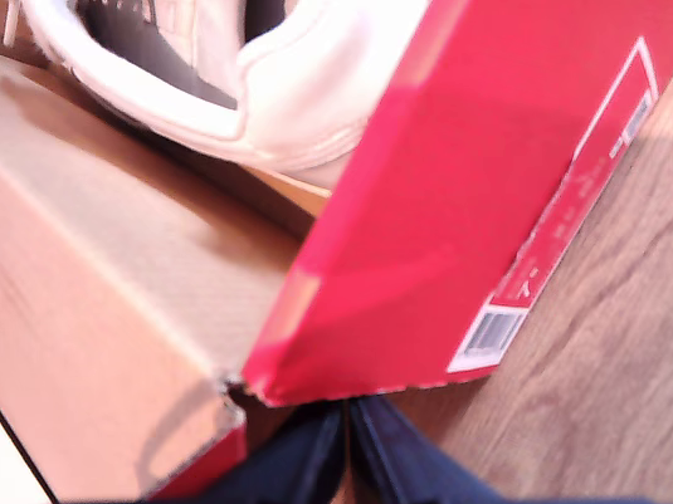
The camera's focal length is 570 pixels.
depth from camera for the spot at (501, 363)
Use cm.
Roughly 18 cm.
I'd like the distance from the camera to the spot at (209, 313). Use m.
0.11 m or so.
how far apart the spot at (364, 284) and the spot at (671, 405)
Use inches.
Roughly 4 in.
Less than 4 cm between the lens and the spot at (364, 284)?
no
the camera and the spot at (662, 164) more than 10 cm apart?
yes
